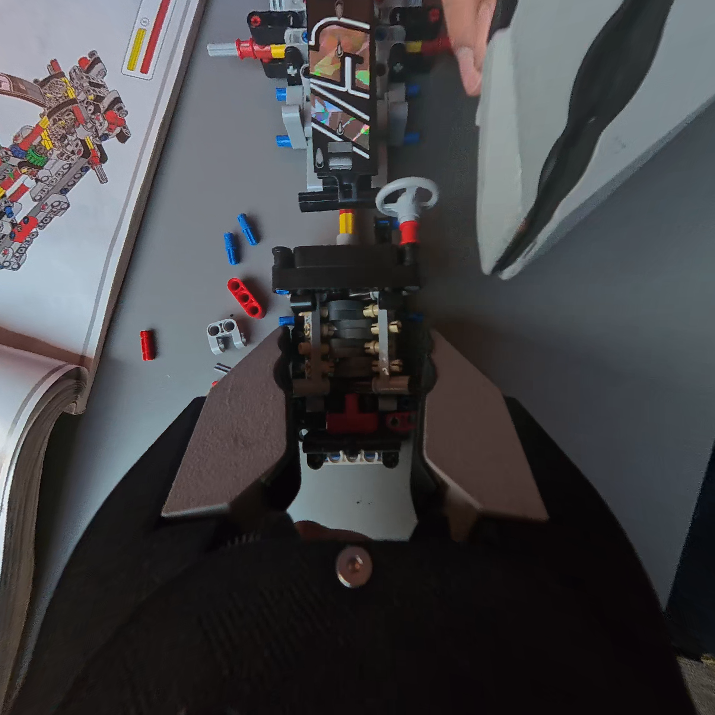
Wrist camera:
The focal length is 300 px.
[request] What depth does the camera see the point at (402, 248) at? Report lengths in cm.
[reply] 11.0
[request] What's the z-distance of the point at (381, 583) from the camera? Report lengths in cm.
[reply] 4.8
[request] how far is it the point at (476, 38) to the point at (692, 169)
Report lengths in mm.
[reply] 142
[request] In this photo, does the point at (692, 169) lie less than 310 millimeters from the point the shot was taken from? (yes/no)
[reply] yes
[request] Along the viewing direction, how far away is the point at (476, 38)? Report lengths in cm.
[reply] 10.3
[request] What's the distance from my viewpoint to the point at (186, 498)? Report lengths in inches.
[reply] 2.5
